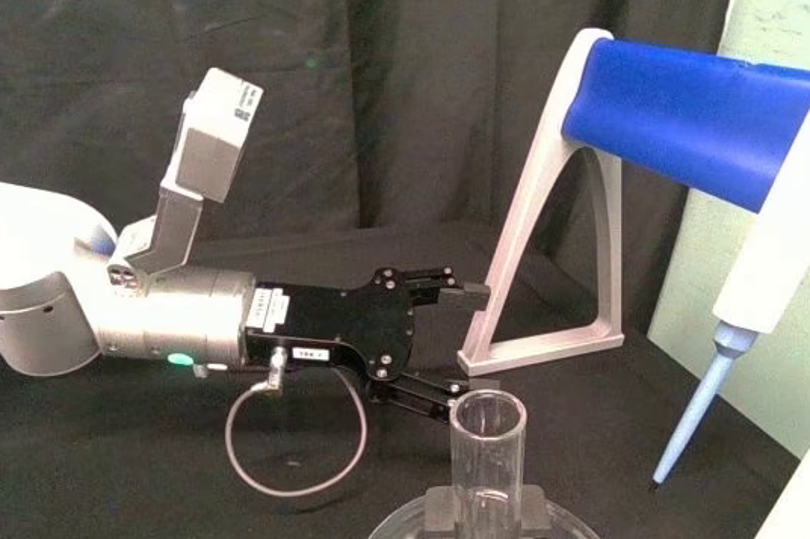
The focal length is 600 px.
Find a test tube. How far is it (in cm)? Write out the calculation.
Position in the image: (487, 415)
Edge pixels: (455, 508), (520, 508)
Size in pixels = 520 - 455 = 65 px
Real size: about 1.5 cm
Depth = focal length * real size / size in pixels = 600 * 1.5 / 65 = 13.8 cm
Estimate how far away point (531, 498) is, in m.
0.149
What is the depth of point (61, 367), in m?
0.346
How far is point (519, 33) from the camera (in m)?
0.742
